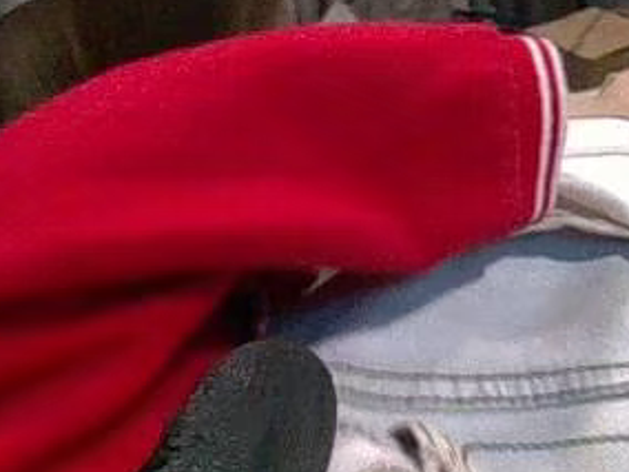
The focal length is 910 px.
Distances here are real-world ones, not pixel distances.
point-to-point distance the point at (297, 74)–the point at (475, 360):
8cm
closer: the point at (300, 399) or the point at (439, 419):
The point at (300, 399)
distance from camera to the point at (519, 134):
20cm
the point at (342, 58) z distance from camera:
19cm
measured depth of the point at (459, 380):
21cm
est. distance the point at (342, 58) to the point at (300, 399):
11cm
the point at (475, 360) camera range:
21cm
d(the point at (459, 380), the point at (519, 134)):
6cm
